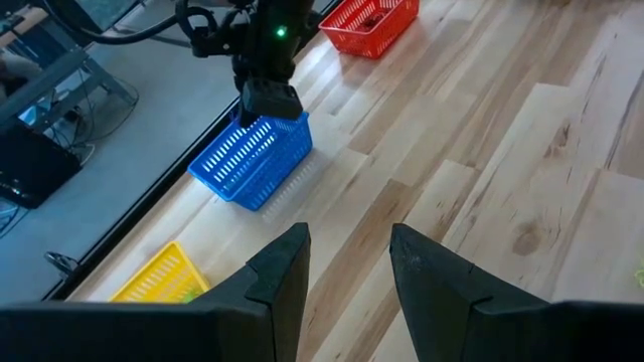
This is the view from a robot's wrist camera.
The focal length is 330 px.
how far the blue basket located at (245, 165) from gripper fingers
Use m. Round it. Number only.
0.41
Relative to my fingertips, how far to the side is the yellow basket located at (168, 282) (m)? Round it.
0.20 left
what's the forward distance to the yellow basket located at (168, 282) from the fingertips along the tool axis
Use m. Round it. Number only.
0.22
